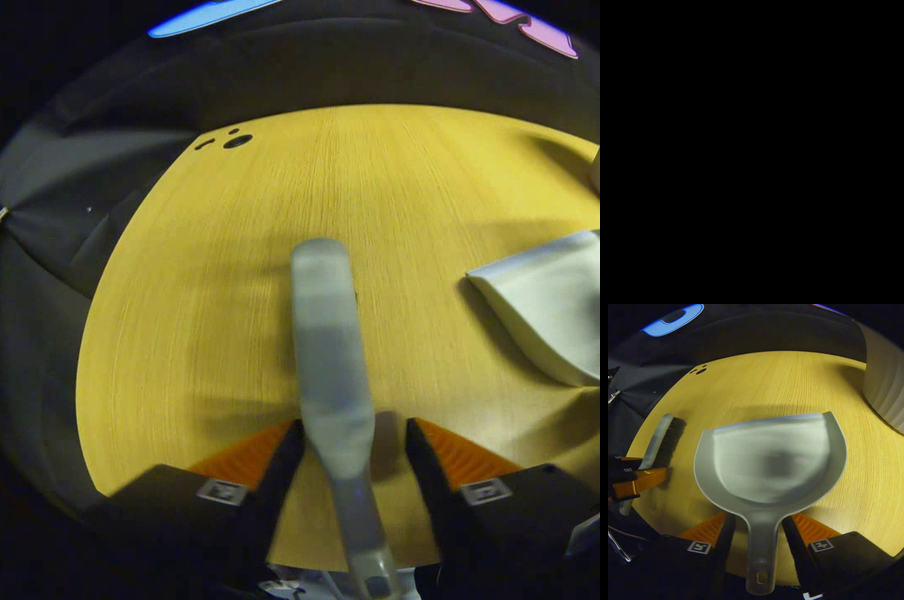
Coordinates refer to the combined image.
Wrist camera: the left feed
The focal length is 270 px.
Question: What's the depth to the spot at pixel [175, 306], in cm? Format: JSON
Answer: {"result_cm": 22.8}

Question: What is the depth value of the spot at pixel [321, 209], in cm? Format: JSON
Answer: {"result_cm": 23.9}

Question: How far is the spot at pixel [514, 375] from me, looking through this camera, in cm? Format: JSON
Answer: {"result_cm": 13.2}

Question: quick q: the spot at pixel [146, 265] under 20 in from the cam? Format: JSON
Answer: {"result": true}

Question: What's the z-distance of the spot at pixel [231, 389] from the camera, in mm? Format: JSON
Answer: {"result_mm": 179}

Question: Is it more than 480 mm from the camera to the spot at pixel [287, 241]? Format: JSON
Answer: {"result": false}

